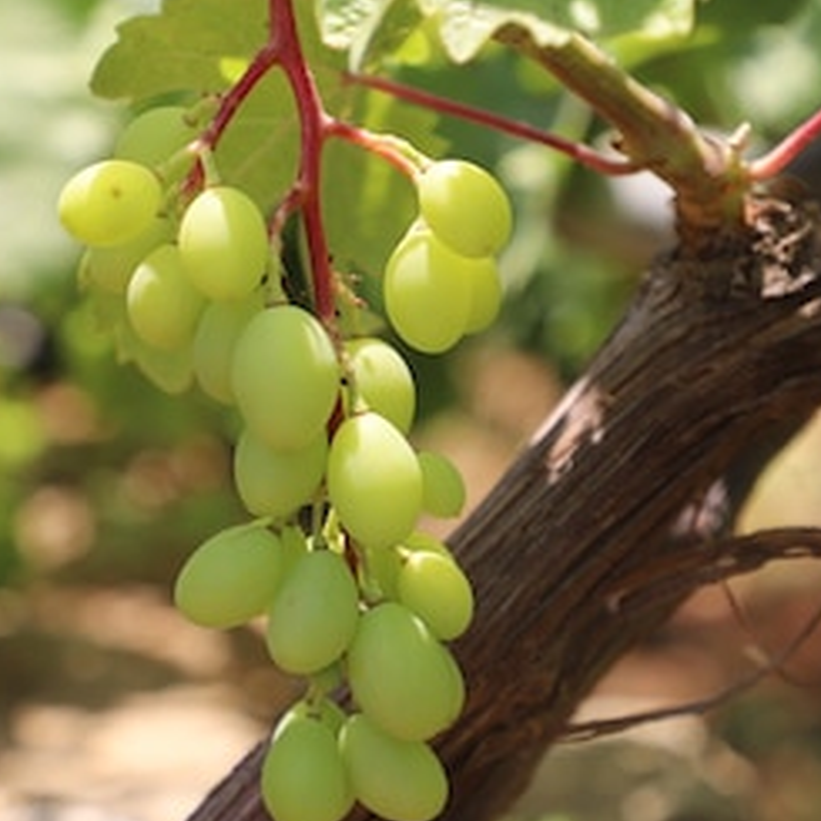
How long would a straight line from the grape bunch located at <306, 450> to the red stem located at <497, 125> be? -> 6.9 cm
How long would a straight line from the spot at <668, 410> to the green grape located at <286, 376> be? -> 11.0 cm
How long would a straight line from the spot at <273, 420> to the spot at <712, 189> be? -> 11.2 cm
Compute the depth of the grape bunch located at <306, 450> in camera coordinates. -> 58.2 cm
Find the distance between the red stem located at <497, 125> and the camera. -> 60.5 cm
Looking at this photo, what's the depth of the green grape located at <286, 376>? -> 55.8 cm
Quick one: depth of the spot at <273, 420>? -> 56.0 cm
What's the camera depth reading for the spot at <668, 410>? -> 64.6 cm
